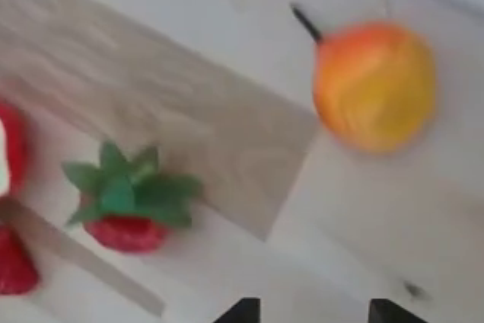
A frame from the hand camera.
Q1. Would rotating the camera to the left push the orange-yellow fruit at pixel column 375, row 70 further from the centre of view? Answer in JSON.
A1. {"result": "yes"}

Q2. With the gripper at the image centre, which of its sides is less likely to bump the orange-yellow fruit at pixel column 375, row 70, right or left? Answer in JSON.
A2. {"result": "left"}

